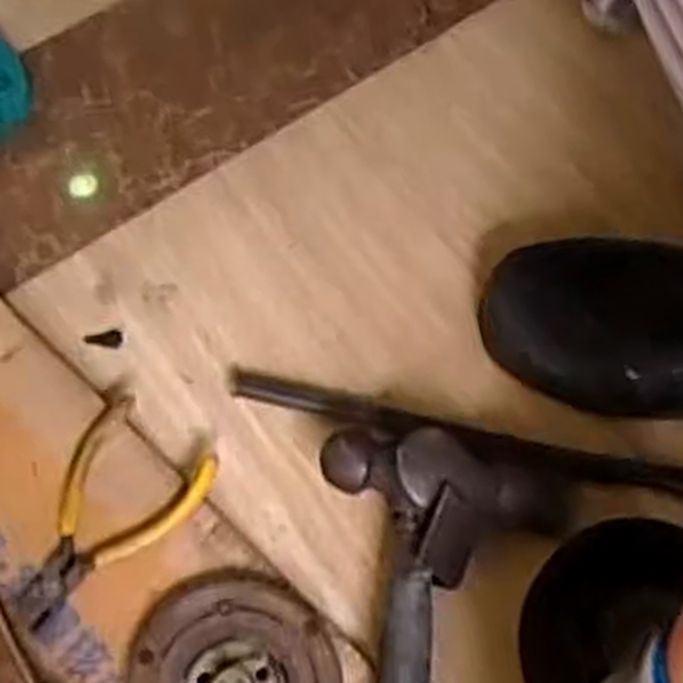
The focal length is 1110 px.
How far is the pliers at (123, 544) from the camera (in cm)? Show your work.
Edges: (131, 399), (14, 598)
True span across the line of sight ~ 11.5 cm
Span in the image = sqrt((131 - 14)**2 + (598 - 399)**2) = 231 px
Depth = focal length * true span / span in the image = 1110 * 11.5 / 231 = 55.3 cm
